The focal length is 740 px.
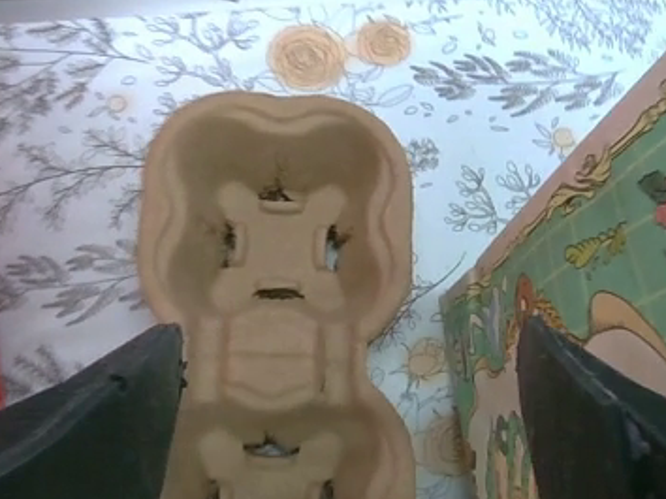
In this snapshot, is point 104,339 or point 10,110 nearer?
point 104,339

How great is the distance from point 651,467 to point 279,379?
0.639ft

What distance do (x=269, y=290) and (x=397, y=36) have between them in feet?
0.512

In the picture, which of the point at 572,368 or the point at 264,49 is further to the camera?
the point at 264,49

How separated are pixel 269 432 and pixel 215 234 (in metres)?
0.085

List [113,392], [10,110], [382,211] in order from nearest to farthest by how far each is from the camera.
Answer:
[113,392], [382,211], [10,110]

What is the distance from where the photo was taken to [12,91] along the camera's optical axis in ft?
1.194

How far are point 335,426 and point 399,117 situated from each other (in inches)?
6.36

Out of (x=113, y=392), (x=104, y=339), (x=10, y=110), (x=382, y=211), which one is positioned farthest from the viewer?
(x=10, y=110)

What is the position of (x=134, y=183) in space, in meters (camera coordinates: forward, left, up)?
(0.354, 0.094, 0.031)

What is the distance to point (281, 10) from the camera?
38.6cm

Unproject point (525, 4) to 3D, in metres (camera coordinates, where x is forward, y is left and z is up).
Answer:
(0.393, -0.104, 0.132)

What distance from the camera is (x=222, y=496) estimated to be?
29.4 centimetres

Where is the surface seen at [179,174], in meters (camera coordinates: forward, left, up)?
(0.294, 0.060, 0.030)

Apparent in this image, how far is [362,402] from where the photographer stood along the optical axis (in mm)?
270

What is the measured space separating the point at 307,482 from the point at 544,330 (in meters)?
0.186

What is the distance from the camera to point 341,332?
279 mm

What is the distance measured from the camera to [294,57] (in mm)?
378

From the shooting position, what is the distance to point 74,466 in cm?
9.6

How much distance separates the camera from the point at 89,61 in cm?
37.0

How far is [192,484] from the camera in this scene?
283mm

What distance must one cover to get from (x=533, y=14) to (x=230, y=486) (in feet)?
0.926

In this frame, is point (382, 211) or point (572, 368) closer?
point (572, 368)
